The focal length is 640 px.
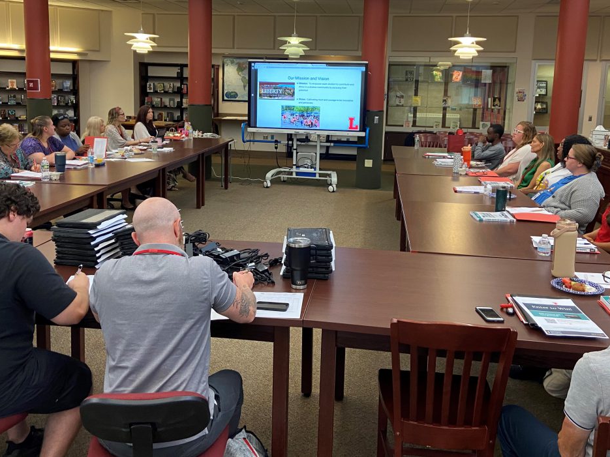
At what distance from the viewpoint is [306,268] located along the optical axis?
98.4 inches

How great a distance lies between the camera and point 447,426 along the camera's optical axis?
2018 mm

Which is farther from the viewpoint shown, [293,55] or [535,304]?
[293,55]

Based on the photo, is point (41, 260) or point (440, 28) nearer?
point (41, 260)

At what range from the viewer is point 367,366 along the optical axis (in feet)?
11.6

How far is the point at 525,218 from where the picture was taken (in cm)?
401

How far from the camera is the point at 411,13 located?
42.3 ft

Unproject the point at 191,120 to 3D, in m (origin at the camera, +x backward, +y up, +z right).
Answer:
(-10.65, 1.81, -1.90)

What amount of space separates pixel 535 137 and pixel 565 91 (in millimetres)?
2346

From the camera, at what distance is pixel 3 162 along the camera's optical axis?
199 inches

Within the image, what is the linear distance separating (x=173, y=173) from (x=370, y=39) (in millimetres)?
3636

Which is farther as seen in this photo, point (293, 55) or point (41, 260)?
point (293, 55)

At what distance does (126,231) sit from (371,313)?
119 centimetres

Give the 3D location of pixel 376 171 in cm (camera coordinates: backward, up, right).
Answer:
(-1008, 90, 113)

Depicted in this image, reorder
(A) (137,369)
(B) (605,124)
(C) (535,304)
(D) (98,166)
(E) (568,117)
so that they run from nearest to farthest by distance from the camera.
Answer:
(A) (137,369)
(C) (535,304)
(D) (98,166)
(E) (568,117)
(B) (605,124)

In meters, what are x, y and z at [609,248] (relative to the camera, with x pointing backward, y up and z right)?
(-3.75, -0.12, 1.77)

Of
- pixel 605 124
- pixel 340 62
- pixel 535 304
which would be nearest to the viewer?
pixel 535 304

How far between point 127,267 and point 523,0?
1106cm

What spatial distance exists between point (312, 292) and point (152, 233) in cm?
76

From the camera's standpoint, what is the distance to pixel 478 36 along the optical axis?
1299cm

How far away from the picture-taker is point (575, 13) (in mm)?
7988

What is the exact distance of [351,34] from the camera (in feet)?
43.8

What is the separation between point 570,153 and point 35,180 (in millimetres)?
4064
